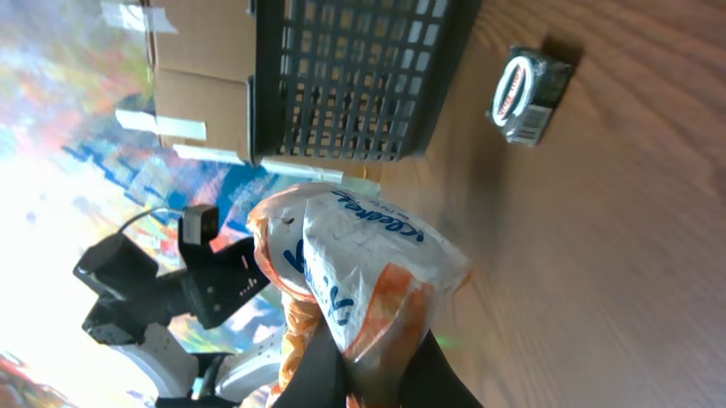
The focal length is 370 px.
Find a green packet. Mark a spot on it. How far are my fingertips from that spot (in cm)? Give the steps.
Where the fingertips would meet: at (358, 337), depth ≈ 9.5 cm
Green packet: at (535, 77), depth ≈ 26.1 cm
Ahead = object depth - fingertip depth = 26.1 - 9.5 = 16.6 cm
Right of the fingertips ≈ 12.6 cm
Down from the fingertips ≈ -12.4 cm
Straight-line distance = sqrt(ahead^2 + right^2 + down^2) = sqrt(16.6^2 + 12.6^2 + (-12.4)^2) = 24.3 cm
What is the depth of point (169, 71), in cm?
86.5
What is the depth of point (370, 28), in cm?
46.2
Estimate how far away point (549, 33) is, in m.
0.294
